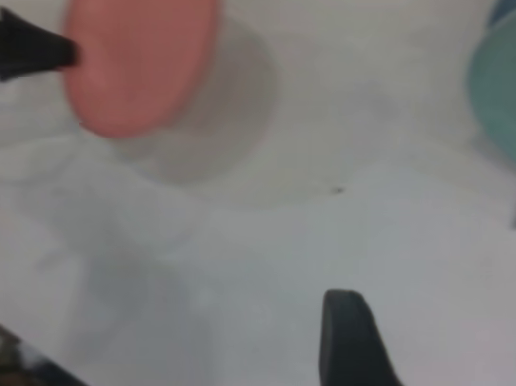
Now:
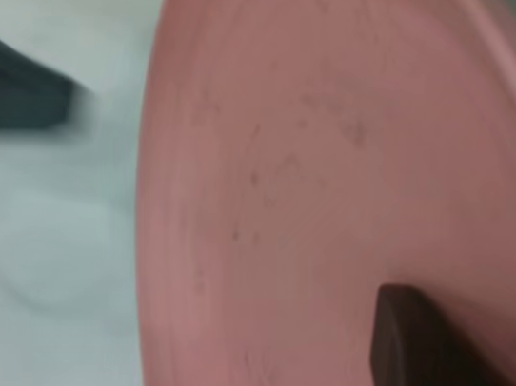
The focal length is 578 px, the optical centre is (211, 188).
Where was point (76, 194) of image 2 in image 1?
[161, 181]
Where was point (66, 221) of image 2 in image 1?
[152, 199]
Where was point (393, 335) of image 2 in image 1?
on the gripper
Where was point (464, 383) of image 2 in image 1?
on the gripper
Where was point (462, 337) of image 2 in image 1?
on the gripper
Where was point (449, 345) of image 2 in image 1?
on the gripper
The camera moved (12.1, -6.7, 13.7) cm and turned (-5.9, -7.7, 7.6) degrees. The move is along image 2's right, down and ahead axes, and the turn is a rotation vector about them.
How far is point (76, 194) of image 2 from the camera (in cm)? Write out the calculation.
Same point in image 1: (161, 181)
Lens distortion: small
With the camera's turn undone = (161, 181) rotated by (5.9, 7.7, -7.6) degrees = (234, 123)
Shift in x = 234 - 76 = 158 px
Pixels from centre = 234 - 211 = 23 px
Depth = (focal length * move right - pixels from centre * move ahead) / shift = (578 * 12.1 - 23 * 13.7) / 158 = (6993.8 - 315.1) / 158 = 6678.7 / 158 = 42.3 cm
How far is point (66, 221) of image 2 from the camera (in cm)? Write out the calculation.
Same point in image 1: (152, 199)
Lens distortion: small
With the camera's turn undone = (152, 199) rotated by (5.9, 7.7, -7.6) degrees = (228, 142)
Shift in x = 228 - 66 = 162 px
Pixels from centre = 228 - 211 = 17 px
Depth = (focal length * move right - pixels from centre * move ahead) / shift = (578 * 12.1 - 17 * 13.7) / 162 = (6993.8 - 232.9) / 162 = 6760.9 / 162 = 41.7 cm
